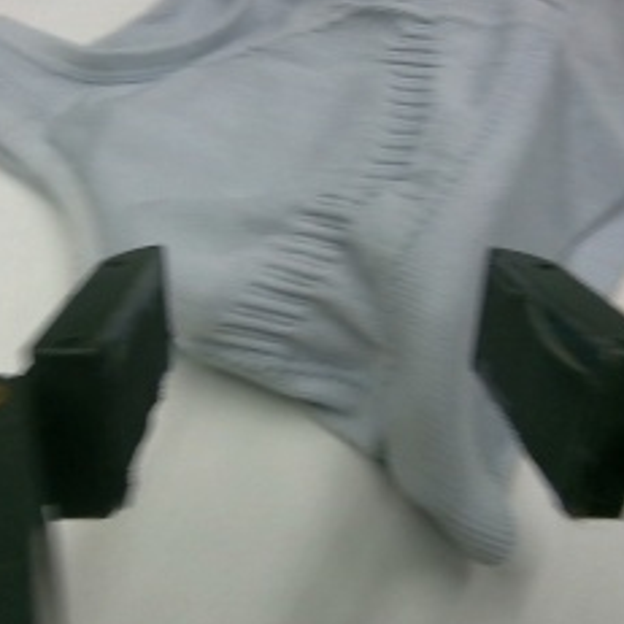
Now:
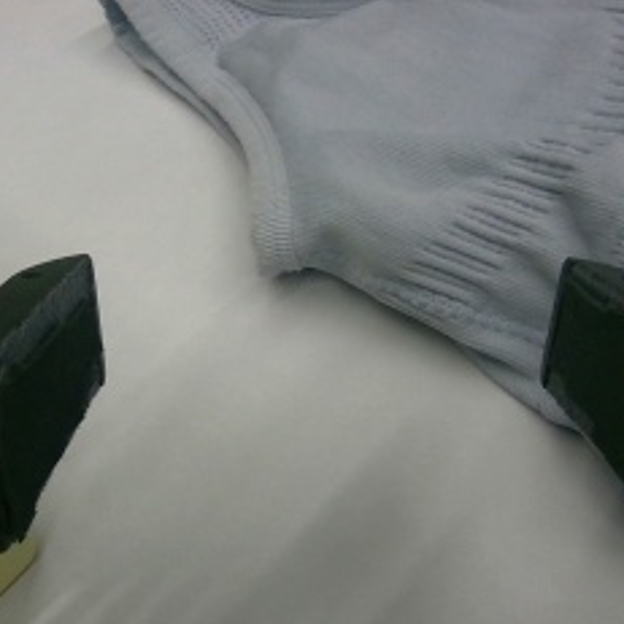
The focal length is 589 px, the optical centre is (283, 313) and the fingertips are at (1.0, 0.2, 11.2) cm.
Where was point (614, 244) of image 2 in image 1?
[391, 287]
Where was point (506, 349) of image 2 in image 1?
[320, 393]
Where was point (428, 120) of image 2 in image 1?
[232, 182]
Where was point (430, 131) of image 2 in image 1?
[235, 192]
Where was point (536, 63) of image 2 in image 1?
[325, 117]
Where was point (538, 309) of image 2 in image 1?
[342, 352]
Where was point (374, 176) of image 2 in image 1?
[182, 244]
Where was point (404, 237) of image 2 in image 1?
[209, 302]
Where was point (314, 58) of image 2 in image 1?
[128, 129]
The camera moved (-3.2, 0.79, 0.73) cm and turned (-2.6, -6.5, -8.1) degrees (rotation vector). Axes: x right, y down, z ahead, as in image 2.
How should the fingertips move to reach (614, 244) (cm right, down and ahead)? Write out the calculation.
Same point in image 1: (391, 287)
Lens distortion: small
With the camera's turn undone = (391, 287) rotated by (2.6, 6.5, 8.1) degrees = (467, 280)
Disparity in x = 467 - 614 = -147 px
Pixels from centre = 467 - 283 = 184 px
Depth = (focal length × move right - pixels from centre × move ahead) / disparity = (589 × (-3.2) - 184 × 0.73) / (-147) = (-1884.8 - 134.32) / (-147) = -2019.12 / (-147) = 13.7 cm
Right of the camera = (x - centre x) × depth / focal length = (614 - 283) × 13.7 / 589 = 7.7 cm
Down from the camera = (y - centre y) × depth / focal length = (244 - 313) × 13.7 / 589 = -1.6 cm
Offset = (right, down, depth) - fingertips = (7.7, -1.6, 13.7) - (1.0, 0.2, 11.2) = (6.7, -1.8, 2.5) cm
Between the fingers? no
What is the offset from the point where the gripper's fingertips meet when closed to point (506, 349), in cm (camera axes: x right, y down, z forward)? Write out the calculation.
Same point in image 1: (320, 393)
Lens distortion: small
With the camera's turn undone = (320, 393) rotated by (2.6, 6.5, 8.1) degrees = (377, 376)
Disparity in x = 377 - 506 = -129 px
Pixels from centre = 377 - 283 = 94 px
Depth = (focal length × move right - pixels from centre × move ahead) / disparity = (589 × (-3.2) - 94 × 0.73) / (-129) = (-1884.8 - 68.62) / (-129) = -1953.42 / (-129) = 15.1 cm
Right of the camera = (x - centre x) × depth / focal length = (506 - 283) × 15.1 / 589 = 5.7 cm
Down from the camera = (y - centre y) × depth / focal length = (349 - 313) × 15.1 / 589 = 0.9 cm
Offset = (right, down, depth) - fingertips = (5.7, 0.9, 15.1) - (1.0, 0.2, 11.2) = (4.7, 0.7, 3.9) cm
Between the fingers? no
